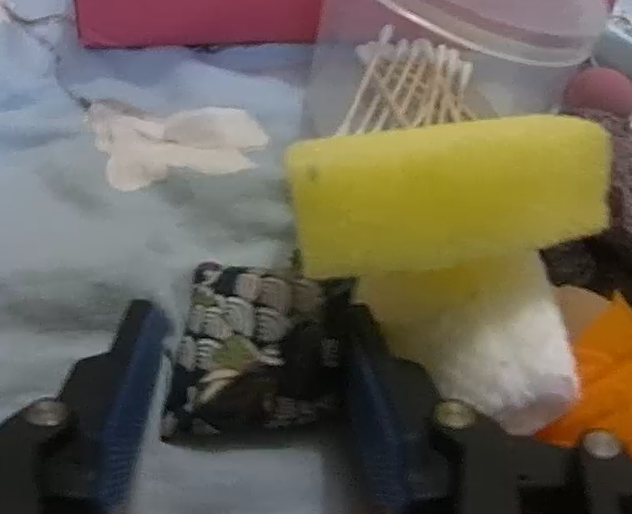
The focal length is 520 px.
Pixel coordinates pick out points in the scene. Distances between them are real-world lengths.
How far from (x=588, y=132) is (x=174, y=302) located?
106 millimetres

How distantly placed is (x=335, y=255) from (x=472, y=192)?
0.028 metres

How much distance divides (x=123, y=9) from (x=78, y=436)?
163mm

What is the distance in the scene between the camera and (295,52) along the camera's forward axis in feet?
0.667

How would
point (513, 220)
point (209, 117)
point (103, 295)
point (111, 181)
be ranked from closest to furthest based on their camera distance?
point (513, 220) → point (103, 295) → point (111, 181) → point (209, 117)

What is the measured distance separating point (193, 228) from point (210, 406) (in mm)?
58

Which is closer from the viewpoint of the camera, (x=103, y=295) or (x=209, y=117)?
(x=103, y=295)

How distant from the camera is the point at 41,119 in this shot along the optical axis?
0.159m

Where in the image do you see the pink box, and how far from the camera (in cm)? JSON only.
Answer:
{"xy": [199, 2], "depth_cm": 17.7}

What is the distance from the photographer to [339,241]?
9.0 cm

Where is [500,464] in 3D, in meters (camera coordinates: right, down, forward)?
(0.029, 0.032, 0.071)

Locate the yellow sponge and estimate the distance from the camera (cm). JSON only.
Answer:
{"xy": [450, 190], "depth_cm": 8.9}

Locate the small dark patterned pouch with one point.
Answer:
(254, 349)

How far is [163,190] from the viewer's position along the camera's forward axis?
0.147m

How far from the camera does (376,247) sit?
0.295 feet

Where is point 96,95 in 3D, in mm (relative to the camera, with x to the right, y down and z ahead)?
(-81, -59, 170)

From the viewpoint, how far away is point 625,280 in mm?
133

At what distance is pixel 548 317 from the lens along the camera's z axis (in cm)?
9.9

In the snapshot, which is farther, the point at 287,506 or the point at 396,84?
the point at 396,84

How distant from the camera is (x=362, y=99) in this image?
0.146 metres
